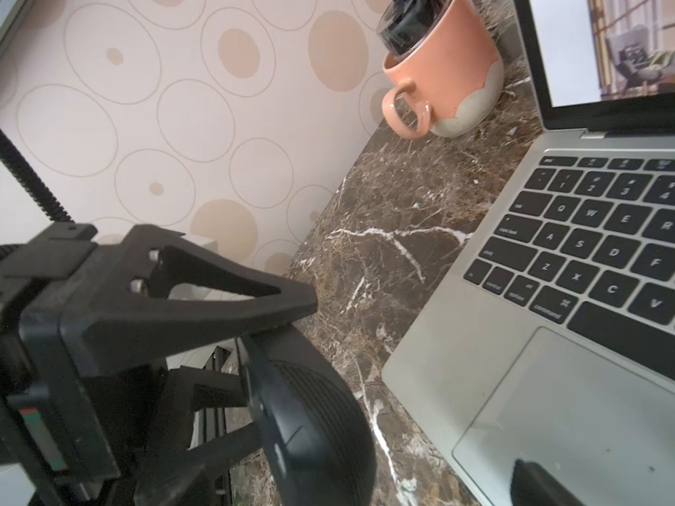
- the silver-grey laptop forward separation from the fingertips along the approach axis (m): 0.066
- the silver-grey laptop left/right from fingers (m): right: 0.118
- wrist-cam vertical offset from the gripper axis to the pink mug (m): up: 0.117
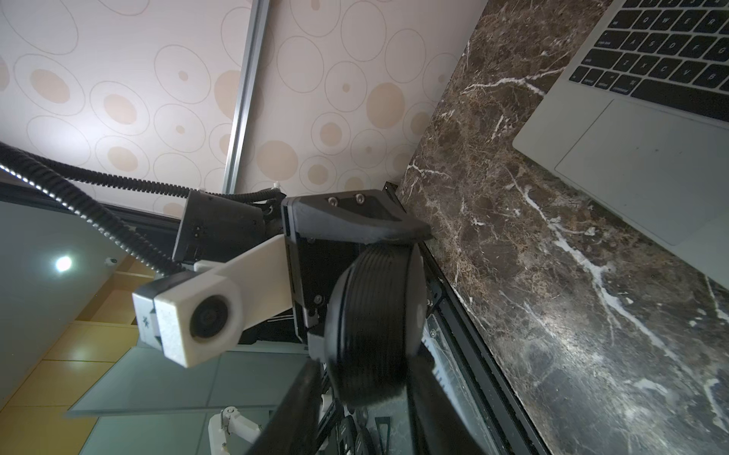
- the keyboard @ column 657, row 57 forward separation from the fingertips along the approach axis (m): 0.234
- the silver-grey laptop left/right from fingers (m): right: 0.267
- wrist-cam vertical offset from the gripper axis to the keyboard (m): up: 0.115
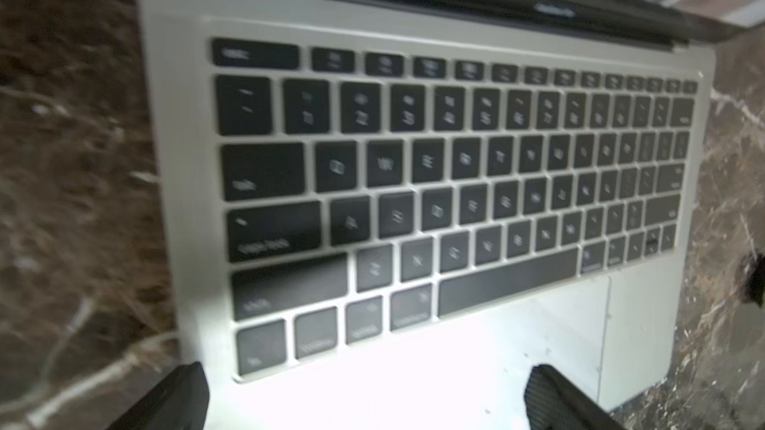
- the silver-grey laptop forward separation from the fingertips along the approach axis (m): 0.062
- the silver-grey laptop left/right from fingers (m): right: 0.025
- wrist-cam vertical offset from the gripper axis to the silver-grey laptop (m): up: 0.055
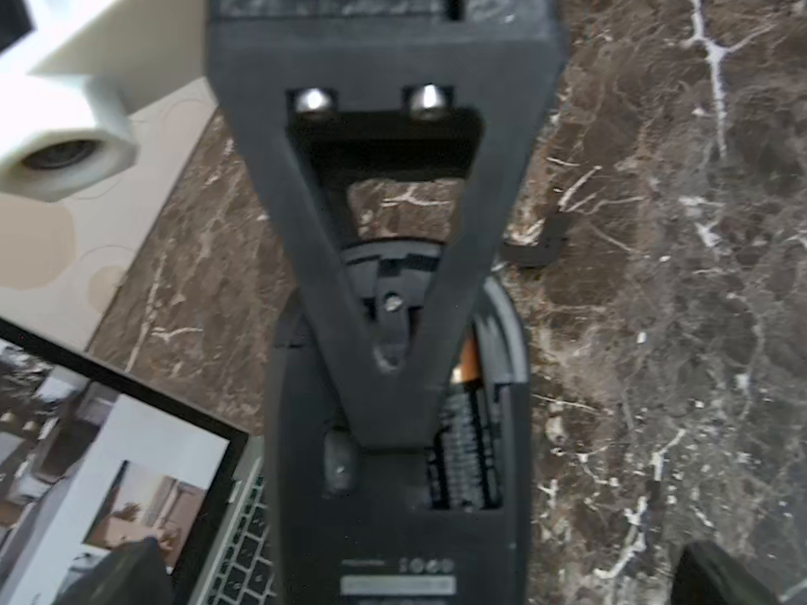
- the silver-grey laptop forward separation from the fingertips along the approach axis (m): 0.183
- the silver-grey laptop left/right from fingers (m): left: 0.230
